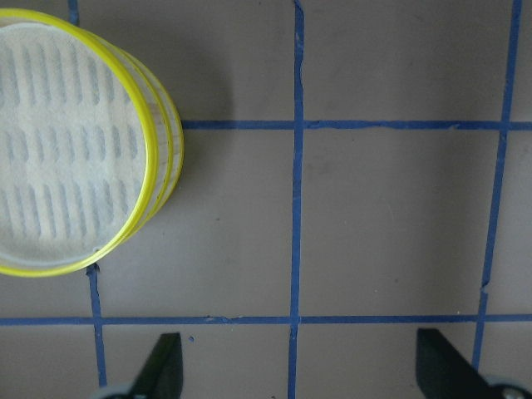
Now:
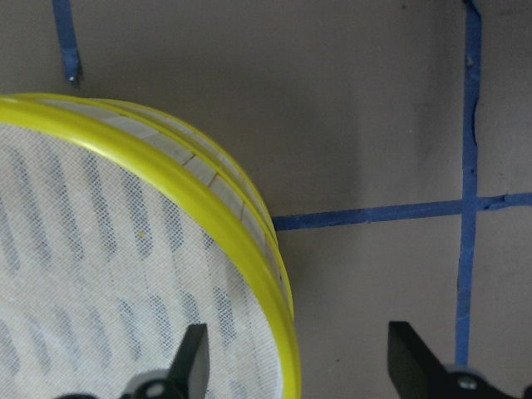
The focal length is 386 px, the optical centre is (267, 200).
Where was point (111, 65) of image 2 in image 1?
[95, 22]
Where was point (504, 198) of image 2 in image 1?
[318, 122]
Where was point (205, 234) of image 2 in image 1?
[125, 94]
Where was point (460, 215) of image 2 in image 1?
[293, 130]
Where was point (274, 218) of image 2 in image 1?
[182, 120]
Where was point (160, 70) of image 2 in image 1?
[121, 27]
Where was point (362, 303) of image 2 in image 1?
[234, 181]
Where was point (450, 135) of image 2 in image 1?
[286, 80]
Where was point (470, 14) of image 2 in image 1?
[297, 11]
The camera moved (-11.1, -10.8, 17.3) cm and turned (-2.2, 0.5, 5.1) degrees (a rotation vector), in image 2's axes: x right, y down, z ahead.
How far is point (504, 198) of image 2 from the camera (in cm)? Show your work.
In image 1: (318, 122)
Lens distortion: small
With the camera's turn undone = (318, 122) rotated by (2.2, -0.5, -5.1) degrees = (307, 102)
Parallax in x = 307 - 504 = -197 px
Pixels from centre = 307 - 267 = 40 px
Depth = (focal length * move right - pixels from centre * move ahead) / parallax = (386 * (-11.1) - 40 * 17.3) / (-197) = (-4284.6 - 692) / (-197) = -4976.6 / (-197) = 25.3 cm
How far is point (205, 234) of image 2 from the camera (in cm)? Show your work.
In image 1: (125, 94)
Lens distortion: small
With the camera's turn undone = (125, 94) rotated by (2.2, -0.5, -5.1) degrees = (110, 91)
Parallax in y = 91 - 234 = -143 px
Pixels from centre = 91 - 200 = -109 px
Depth = (focal length * move down - pixels from centre * move ahead) / parallax = (386 * (-10.8) - (-109) * 17.3) / (-143) = (-4168.8 - (-1885.7)) / (-143) = -2283.1 / (-143) = 16.0 cm
